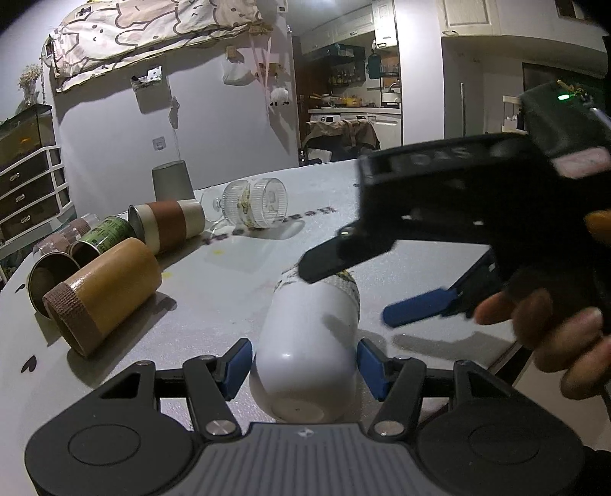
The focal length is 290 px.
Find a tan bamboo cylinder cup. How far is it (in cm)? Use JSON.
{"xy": [88, 305], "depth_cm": 19.8}
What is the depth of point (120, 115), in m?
0.88
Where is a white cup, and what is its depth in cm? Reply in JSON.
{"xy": [304, 367], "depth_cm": 11.4}
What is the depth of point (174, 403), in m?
0.18
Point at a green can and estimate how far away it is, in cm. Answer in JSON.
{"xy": [113, 229], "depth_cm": 32.1}
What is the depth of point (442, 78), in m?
1.38
